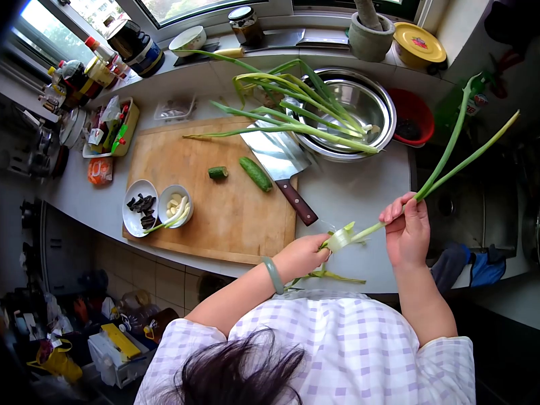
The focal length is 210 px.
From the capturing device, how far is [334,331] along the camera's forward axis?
0.226m

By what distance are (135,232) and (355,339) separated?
0.630 m

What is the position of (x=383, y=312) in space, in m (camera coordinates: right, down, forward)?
(0.164, 0.166, 0.241)

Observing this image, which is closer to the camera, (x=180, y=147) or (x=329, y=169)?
(x=329, y=169)

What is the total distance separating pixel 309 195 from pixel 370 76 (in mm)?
367

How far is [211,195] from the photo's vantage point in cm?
53.9

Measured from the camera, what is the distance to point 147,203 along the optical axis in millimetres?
557

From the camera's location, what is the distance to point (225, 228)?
1.698 ft

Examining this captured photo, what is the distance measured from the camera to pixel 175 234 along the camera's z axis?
542mm

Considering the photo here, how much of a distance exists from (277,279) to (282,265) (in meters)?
0.027

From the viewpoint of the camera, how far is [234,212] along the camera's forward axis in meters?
0.516

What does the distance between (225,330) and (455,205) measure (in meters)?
0.900

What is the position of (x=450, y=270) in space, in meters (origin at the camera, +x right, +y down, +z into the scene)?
(0.482, 0.193, 0.379)

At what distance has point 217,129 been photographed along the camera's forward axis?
55.2 centimetres

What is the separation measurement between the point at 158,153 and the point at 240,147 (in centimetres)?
30.1

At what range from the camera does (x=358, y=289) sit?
454mm

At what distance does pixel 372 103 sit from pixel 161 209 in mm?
619

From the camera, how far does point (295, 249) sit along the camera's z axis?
0.348 meters

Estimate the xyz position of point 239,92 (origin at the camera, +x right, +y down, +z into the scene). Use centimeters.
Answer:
(-8.4, -29.1, 49.2)
